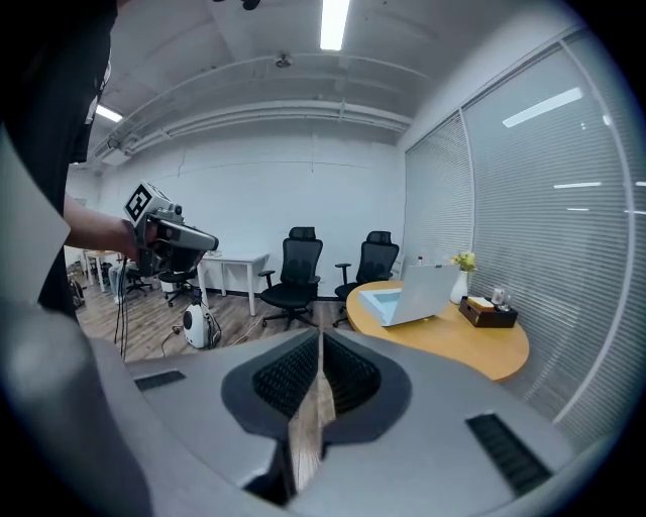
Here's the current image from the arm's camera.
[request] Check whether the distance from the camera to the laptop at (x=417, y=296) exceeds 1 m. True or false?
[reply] false
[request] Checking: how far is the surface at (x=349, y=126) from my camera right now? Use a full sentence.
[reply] The surface at (x=349, y=126) lies at roughly 2.08 m from the camera.
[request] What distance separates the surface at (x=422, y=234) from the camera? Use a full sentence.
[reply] The estimated depth of the surface at (x=422, y=234) from the camera is 1.63 m.
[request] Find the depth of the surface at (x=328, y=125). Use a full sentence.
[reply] The scene depth at the surface at (x=328, y=125) is 2.06 m.
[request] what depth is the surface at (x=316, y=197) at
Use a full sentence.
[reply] The surface at (x=316, y=197) has a depth from the camera of 2.18 m.
